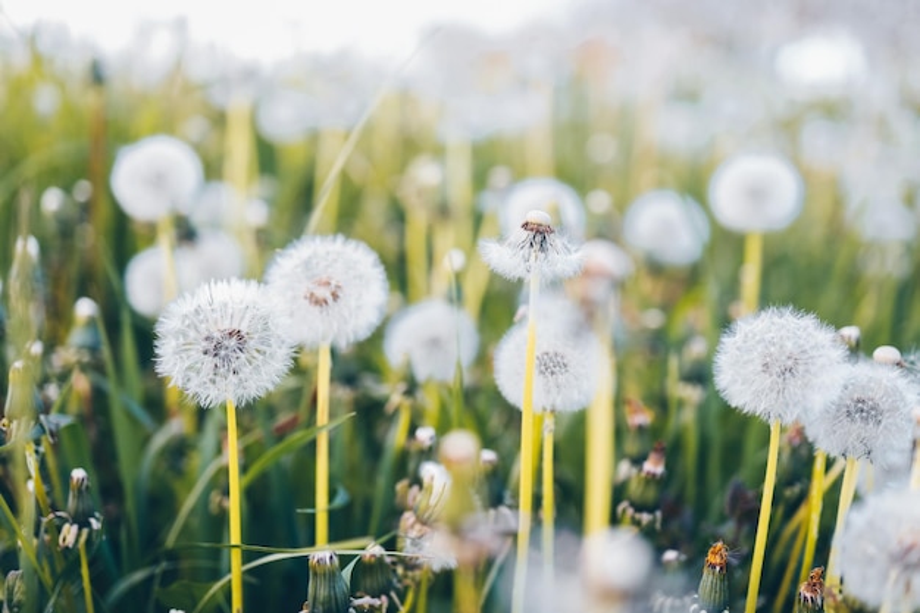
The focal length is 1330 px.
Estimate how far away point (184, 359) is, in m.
0.443
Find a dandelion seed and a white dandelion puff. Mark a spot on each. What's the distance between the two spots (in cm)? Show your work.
Dandelion seed: pixel (222, 343), depth: about 44.1 cm
White dandelion puff: pixel (779, 363), depth: about 43.9 cm
Gap across the image: about 18.4 cm
Depth gap = 44.1 - 43.9 = 0.2 cm
Total distance = sqrt(gap across the image^2 + depth gap^2) = sqrt(18.4^2 + 0.2^2) = 18.4 cm
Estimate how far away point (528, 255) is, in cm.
43.8
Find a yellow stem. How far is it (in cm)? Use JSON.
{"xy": [322, 444], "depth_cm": 48.8}
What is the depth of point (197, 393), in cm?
44.2
